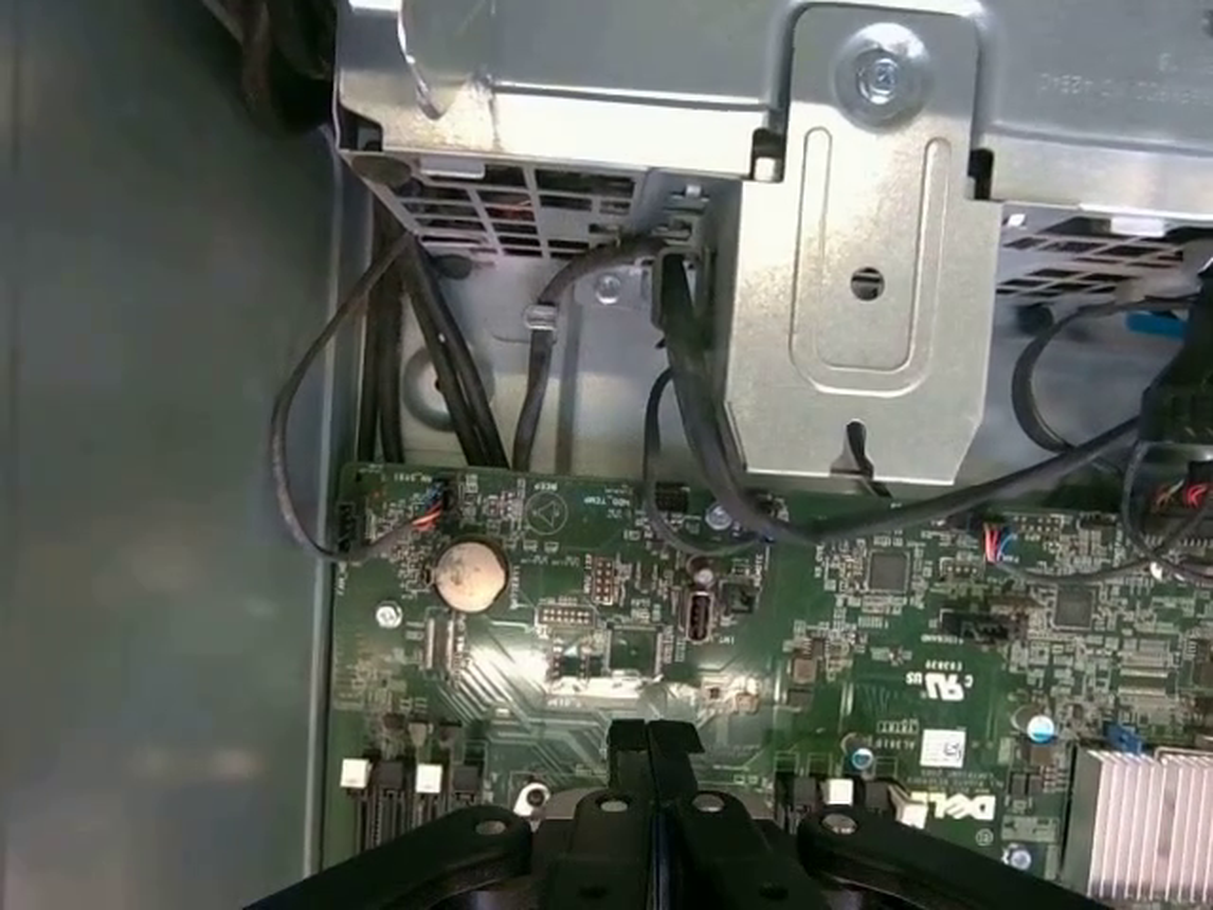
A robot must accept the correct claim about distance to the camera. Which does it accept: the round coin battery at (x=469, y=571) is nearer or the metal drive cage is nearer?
The metal drive cage is nearer

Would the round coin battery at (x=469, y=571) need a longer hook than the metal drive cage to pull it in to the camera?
Yes

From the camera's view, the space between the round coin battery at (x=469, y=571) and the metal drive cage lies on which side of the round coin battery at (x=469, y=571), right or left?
Right

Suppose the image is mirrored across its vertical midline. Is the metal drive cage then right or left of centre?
Left

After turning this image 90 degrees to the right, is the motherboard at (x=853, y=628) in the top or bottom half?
Bottom

